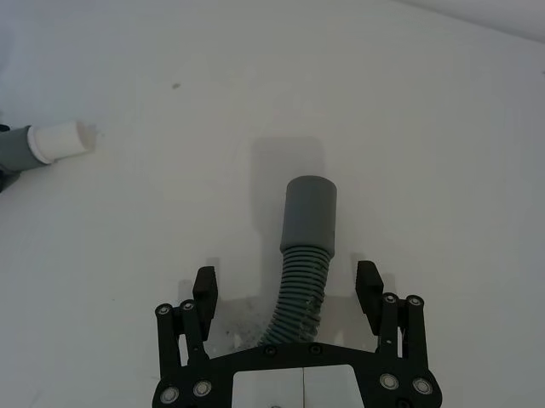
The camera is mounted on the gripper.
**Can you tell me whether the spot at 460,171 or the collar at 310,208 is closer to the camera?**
the collar at 310,208

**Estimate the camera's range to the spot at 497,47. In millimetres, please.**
~241 mm

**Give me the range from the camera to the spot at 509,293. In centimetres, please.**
~17.9 cm

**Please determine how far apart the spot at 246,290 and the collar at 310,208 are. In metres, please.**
~0.058 m

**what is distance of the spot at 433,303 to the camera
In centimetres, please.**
~17.8 cm

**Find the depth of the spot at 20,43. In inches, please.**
~10.1 in

